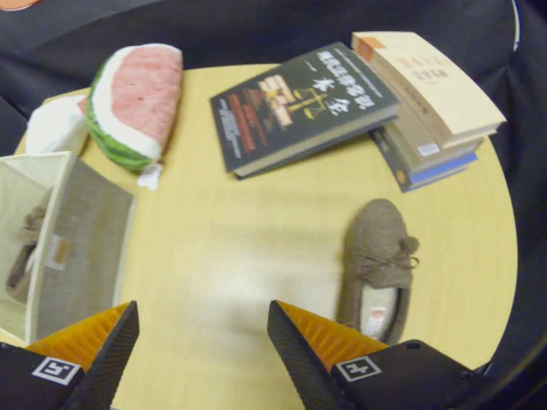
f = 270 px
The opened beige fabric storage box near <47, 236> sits 20.5 cm from the camera.
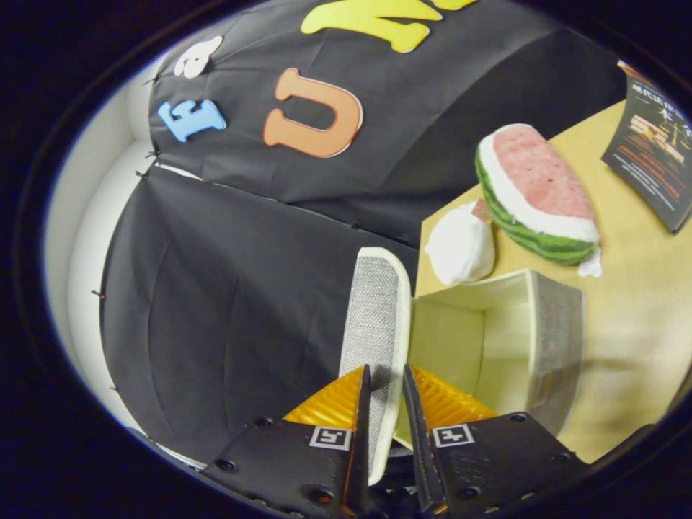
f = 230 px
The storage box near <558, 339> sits 13.8 cm from the camera.
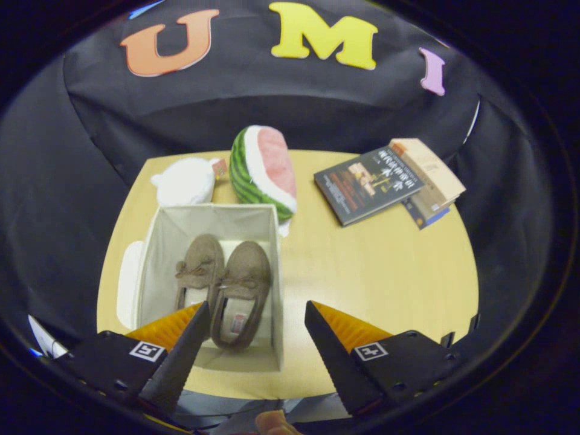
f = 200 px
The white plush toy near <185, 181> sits 38.2 cm from the camera.
